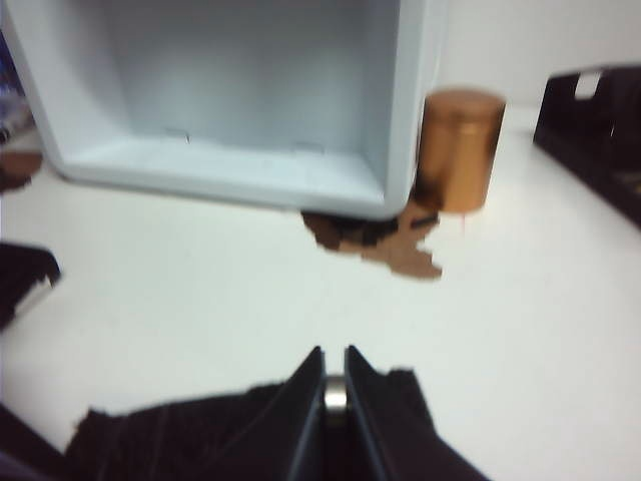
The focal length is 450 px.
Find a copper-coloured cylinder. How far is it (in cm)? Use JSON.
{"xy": [462, 119], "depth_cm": 25.5}
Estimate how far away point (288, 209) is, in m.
0.290
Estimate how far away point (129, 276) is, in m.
0.242
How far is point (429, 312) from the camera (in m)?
0.216
